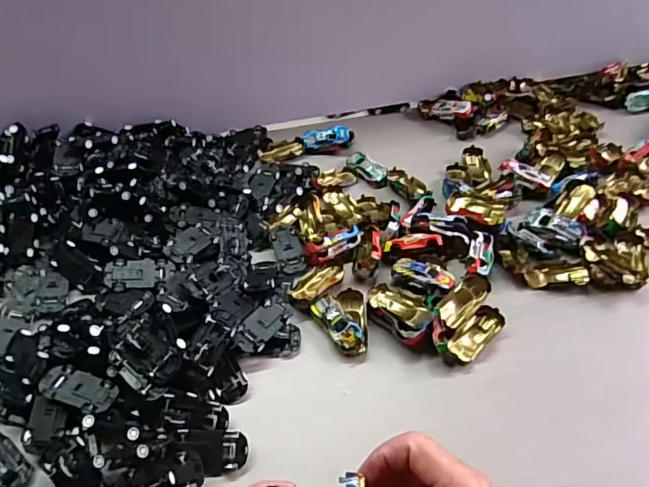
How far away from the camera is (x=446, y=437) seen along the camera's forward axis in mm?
416

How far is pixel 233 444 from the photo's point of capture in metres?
0.390

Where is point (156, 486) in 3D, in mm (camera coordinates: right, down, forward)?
(-124, 179, 359)

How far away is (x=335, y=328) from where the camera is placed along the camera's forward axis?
0.462m

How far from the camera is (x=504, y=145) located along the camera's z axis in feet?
2.221

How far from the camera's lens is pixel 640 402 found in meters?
0.443

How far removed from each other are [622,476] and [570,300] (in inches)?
6.41

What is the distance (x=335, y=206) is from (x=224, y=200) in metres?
0.131

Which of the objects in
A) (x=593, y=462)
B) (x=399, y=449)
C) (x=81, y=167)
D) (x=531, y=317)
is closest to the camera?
(x=399, y=449)

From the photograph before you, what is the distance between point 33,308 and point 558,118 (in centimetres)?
69.8

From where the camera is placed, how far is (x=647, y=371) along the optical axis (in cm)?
46.5

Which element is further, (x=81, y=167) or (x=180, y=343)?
(x=81, y=167)

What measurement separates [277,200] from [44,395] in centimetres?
31.6

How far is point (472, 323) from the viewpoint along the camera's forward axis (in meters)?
0.475

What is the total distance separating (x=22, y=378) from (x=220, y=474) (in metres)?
0.195

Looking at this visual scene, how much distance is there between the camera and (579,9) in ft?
3.312

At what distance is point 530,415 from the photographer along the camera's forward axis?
1.413 ft

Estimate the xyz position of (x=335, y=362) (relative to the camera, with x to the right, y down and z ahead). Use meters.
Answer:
(0.010, 0.110, 0.458)

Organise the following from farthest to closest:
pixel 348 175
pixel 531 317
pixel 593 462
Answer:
pixel 348 175
pixel 531 317
pixel 593 462

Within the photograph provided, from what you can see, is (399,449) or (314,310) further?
(314,310)

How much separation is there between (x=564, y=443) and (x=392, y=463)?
0.207 meters

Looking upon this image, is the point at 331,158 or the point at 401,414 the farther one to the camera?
the point at 331,158

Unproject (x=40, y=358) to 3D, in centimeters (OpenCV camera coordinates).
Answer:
(-24.7, 10.0, 42.0)
